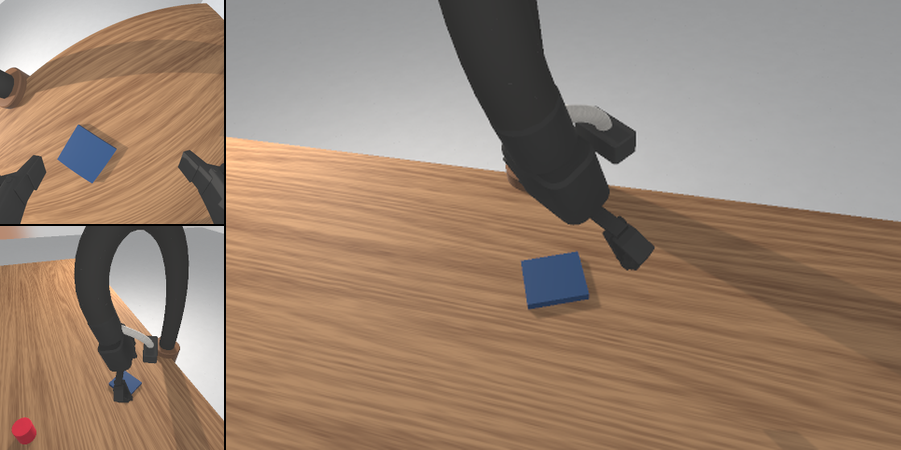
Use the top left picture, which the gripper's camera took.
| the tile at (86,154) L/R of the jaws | Left. |
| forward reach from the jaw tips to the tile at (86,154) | 83 millimetres. |
